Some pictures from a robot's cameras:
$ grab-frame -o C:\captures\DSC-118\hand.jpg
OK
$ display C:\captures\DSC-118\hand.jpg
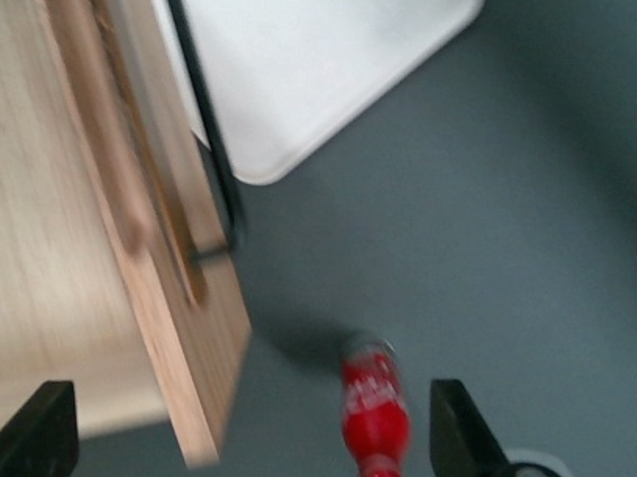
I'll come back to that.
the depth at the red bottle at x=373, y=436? 44.9 centimetres
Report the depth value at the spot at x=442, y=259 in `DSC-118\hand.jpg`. 55.1 centimetres
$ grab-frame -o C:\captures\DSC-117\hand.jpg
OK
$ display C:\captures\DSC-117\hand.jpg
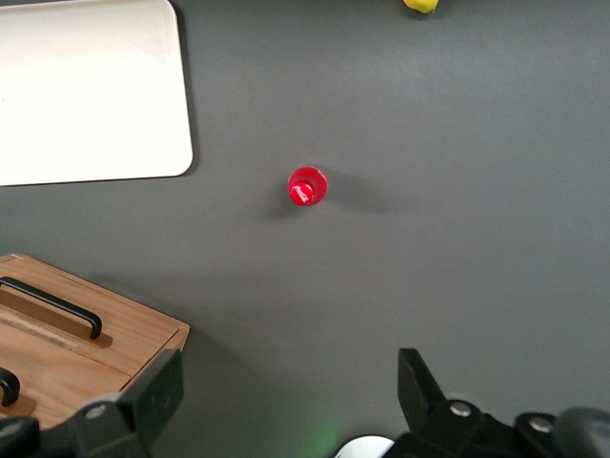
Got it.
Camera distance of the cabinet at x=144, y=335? 58.6 centimetres
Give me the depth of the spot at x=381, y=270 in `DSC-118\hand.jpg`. 55.6 centimetres
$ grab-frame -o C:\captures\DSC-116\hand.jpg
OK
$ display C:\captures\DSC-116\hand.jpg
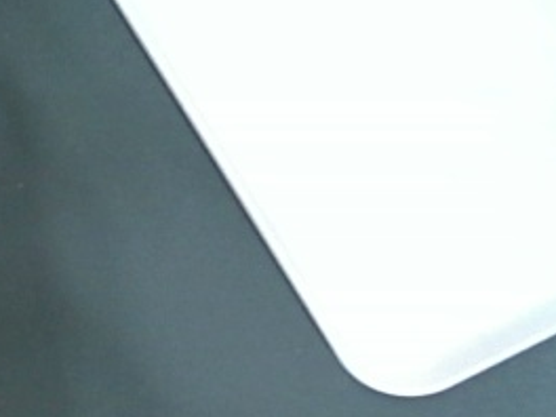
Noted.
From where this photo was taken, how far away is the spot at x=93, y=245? 37.5 centimetres
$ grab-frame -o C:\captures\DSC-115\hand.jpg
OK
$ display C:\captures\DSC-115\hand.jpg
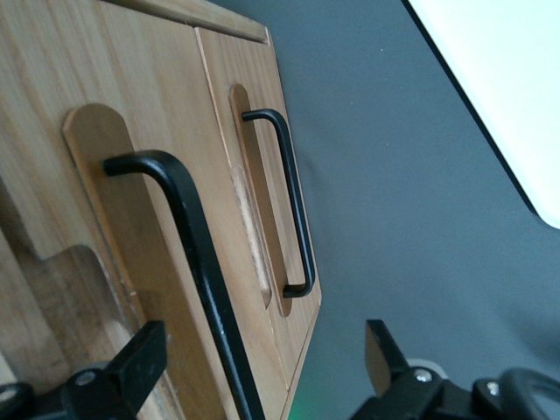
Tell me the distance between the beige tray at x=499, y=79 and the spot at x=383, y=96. 10.5 centimetres
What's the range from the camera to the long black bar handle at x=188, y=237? 13.2 centimetres
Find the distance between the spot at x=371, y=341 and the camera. 12.6 centimetres
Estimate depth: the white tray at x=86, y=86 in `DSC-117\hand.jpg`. 58.1 centimetres
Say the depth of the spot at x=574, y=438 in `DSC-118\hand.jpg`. 59.6 centimetres
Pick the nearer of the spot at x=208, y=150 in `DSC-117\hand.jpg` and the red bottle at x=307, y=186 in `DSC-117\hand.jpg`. The red bottle at x=307, y=186 in `DSC-117\hand.jpg`
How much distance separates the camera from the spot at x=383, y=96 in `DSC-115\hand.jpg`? 35.1 centimetres
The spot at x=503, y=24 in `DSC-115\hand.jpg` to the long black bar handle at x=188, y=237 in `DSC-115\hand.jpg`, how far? 33.4 centimetres
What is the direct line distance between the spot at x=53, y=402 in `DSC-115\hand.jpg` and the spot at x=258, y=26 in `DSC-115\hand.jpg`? 33.8 centimetres
